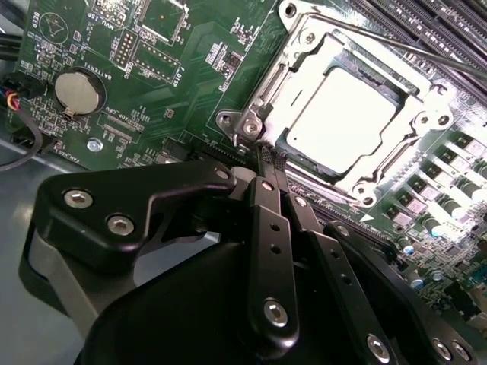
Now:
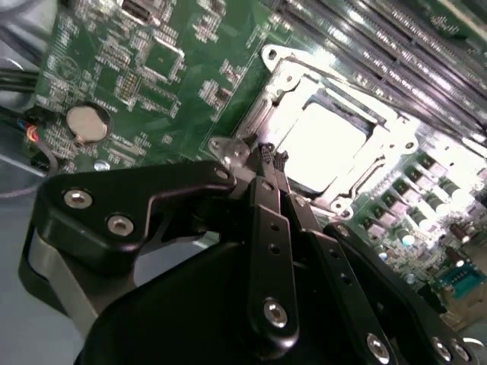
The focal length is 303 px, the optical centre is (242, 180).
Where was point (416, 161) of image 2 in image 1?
[450, 139]
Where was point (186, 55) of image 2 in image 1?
[191, 10]
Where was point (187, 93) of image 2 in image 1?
[191, 57]
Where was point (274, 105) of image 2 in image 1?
[291, 70]
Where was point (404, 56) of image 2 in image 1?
[443, 11]
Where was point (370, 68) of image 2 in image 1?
[405, 27]
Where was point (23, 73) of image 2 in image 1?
[5, 36]
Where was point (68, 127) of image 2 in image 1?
[55, 98]
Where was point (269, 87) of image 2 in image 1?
[287, 49]
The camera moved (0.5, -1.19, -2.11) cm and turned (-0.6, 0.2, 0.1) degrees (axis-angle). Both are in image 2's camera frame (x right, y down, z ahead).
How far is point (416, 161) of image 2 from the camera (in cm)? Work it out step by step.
Match in image 1: (450, 139)
Lens distortion: small
Without the rotation = (450, 139) rotated by (0.6, -0.2, -0.1) degrees = (449, 136)
Disparity in x = 449 − 416 = 33 px
Pixels from centre = 449 − 242 = 207 px
Depth = (focal length × move right − pixels from centre × move ahead) ÷ disparity = (303 × 0.5 − 207 × (-2.11)) ÷ 33 = (151.5 − (-436.77)) ÷ 33 = 588.27 ÷ 33 = 17.8 cm
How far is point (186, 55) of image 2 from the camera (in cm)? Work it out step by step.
Match in image 1: (191, 10)
Lens distortion: small
Without the rotation = (191, 10) rotated by (0.6, -0.2, -0.1) degrees = (189, 6)
Disparity in y = 6 − 55 = -49 px
Pixels from centre = 6 − 180 = -174 px
Depth = (focal length × move down − pixels from centre × move ahead) ÷ disparity = (303 × (-1.19) − (-174) × (-2.11)) ÷ (-49) = (-360.57 − 367.14) ÷ (-49) = -727.71 ÷ (-49) = 14.9 cm
